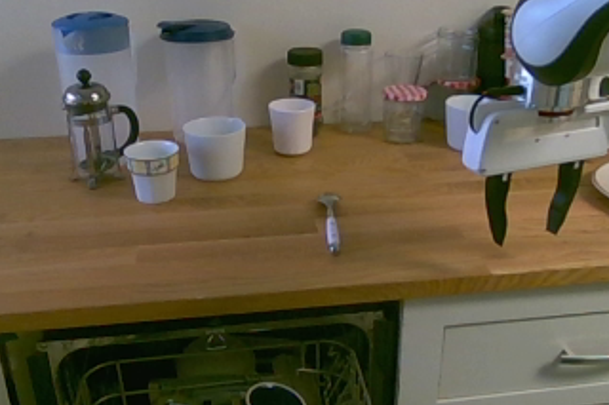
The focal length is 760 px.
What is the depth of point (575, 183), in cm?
92.3
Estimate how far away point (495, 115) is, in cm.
82.6
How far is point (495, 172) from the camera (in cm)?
85.6
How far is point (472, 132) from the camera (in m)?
0.841
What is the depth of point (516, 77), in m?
0.841
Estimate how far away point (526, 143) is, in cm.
85.8
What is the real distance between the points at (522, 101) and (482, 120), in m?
0.053
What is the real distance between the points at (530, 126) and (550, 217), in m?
0.153
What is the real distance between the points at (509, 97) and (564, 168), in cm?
13.7
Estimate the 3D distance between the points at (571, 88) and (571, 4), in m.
0.170
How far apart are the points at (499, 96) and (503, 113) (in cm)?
2.0
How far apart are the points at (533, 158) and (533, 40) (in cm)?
20.5
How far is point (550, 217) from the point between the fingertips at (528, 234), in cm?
4.2
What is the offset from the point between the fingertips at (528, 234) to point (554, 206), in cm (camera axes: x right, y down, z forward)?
3.5, -3.5, 0.6
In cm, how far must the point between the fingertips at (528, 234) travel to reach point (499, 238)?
5.0
